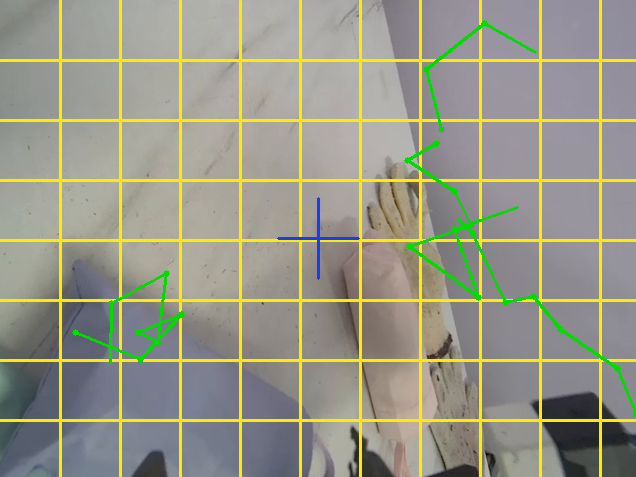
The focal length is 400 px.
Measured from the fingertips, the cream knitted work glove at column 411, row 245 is 0.41 m away.
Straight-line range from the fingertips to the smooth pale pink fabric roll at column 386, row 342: 0.27 m.
